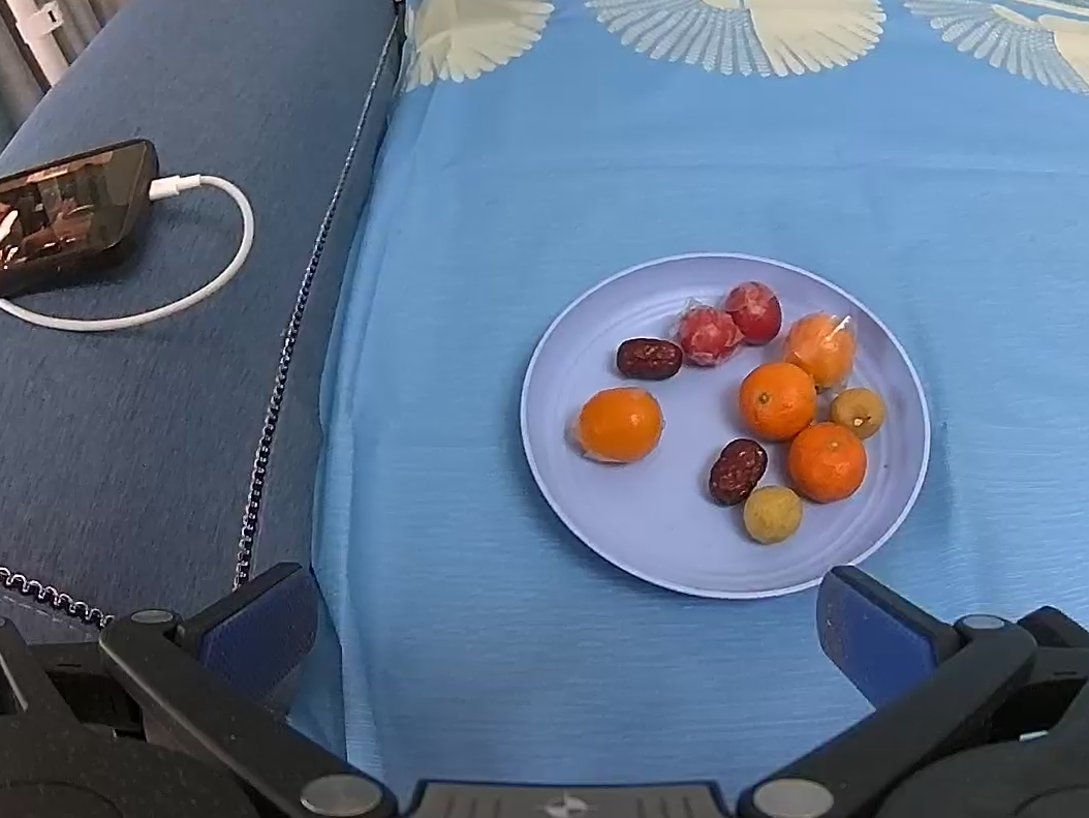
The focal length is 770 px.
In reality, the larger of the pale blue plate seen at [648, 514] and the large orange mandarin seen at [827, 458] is the pale blue plate.
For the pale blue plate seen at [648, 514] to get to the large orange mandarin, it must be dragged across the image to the right.
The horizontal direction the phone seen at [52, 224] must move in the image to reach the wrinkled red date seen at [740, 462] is right.
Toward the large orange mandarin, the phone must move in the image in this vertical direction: down.
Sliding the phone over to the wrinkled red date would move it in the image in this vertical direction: down.
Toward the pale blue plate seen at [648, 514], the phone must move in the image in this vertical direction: down.
